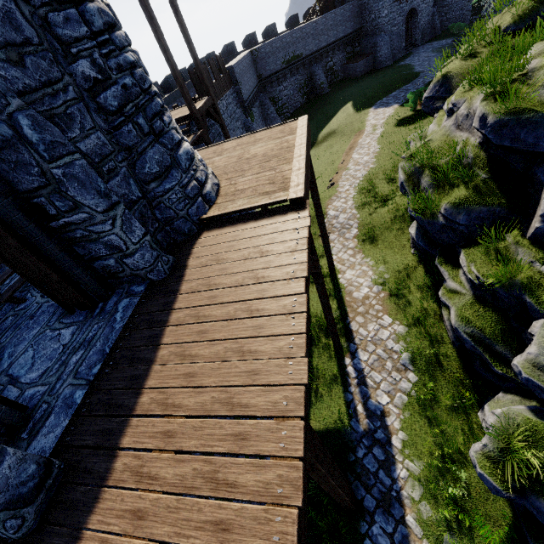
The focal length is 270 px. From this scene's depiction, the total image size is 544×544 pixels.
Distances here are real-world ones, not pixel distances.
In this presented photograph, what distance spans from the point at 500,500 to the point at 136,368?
25.3ft

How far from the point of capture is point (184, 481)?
254 cm

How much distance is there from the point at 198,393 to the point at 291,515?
151 centimetres

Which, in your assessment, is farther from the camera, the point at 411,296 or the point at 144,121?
the point at 411,296

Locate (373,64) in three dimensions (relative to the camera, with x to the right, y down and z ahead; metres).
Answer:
(12.69, -25.95, 33.97)

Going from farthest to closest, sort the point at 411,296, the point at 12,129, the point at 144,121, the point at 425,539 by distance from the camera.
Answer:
the point at 411,296, the point at 425,539, the point at 144,121, the point at 12,129

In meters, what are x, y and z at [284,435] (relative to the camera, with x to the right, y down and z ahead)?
(0.12, 1.54, 2.56)

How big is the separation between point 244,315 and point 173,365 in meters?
1.11

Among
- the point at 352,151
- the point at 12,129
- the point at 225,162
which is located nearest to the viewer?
the point at 12,129

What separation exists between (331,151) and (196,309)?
22438 millimetres

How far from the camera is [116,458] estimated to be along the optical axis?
9.52ft

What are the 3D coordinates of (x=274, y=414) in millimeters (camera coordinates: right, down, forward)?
(30, 1424, 2721)

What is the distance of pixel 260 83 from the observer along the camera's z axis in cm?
2861

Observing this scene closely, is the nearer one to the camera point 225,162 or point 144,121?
point 144,121

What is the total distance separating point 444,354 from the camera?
25.5ft

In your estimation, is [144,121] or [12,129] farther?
[144,121]

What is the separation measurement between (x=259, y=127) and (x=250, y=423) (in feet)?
98.2

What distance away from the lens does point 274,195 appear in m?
5.66

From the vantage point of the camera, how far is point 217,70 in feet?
62.2

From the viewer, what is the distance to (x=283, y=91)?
30.9 metres

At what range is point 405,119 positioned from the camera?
19.9 meters

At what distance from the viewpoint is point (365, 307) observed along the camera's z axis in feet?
32.1

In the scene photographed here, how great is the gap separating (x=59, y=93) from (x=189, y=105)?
9953 millimetres
